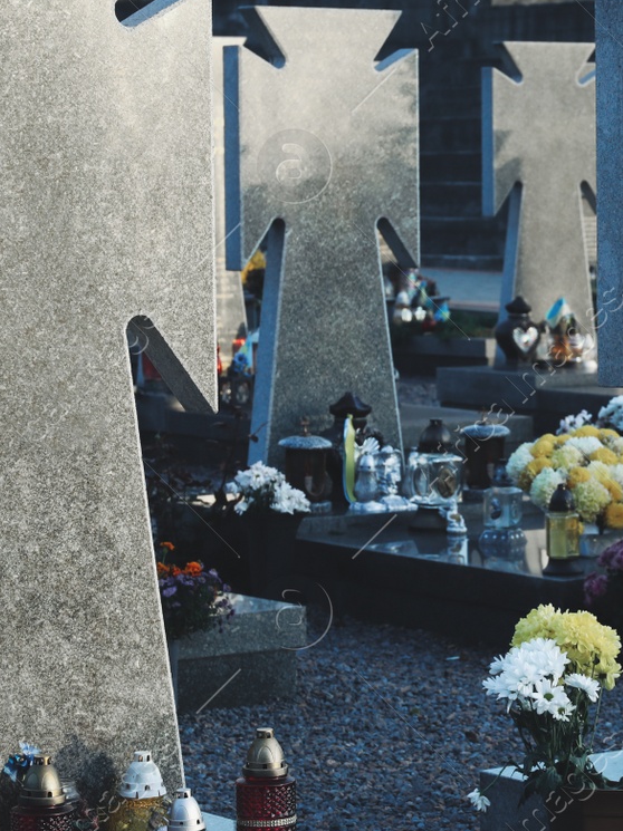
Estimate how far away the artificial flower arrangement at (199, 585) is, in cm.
776.2
